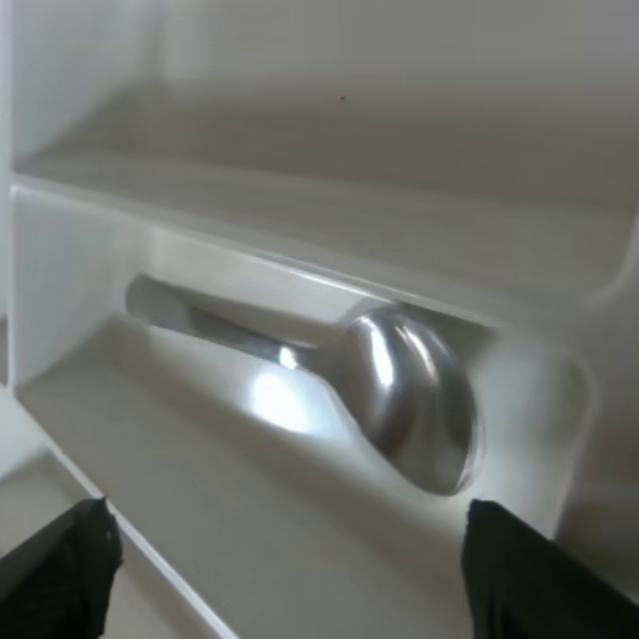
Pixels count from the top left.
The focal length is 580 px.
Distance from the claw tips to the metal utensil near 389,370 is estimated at 6.7 cm.
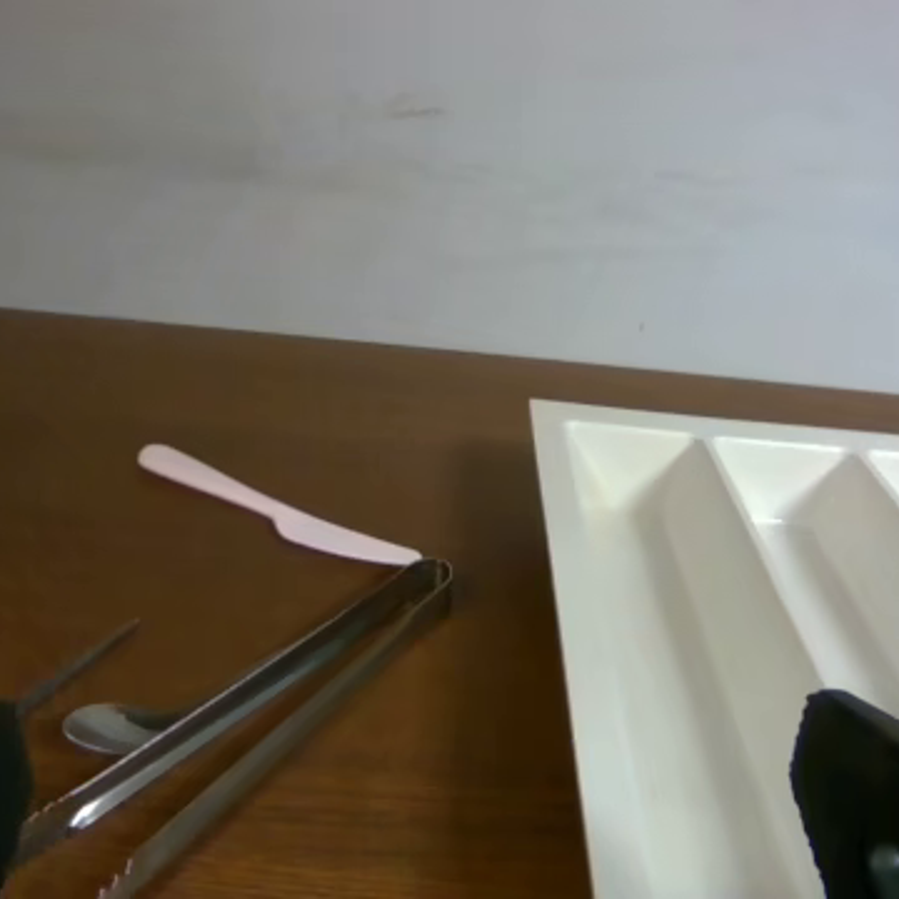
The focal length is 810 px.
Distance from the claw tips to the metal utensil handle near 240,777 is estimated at 20.9 cm.
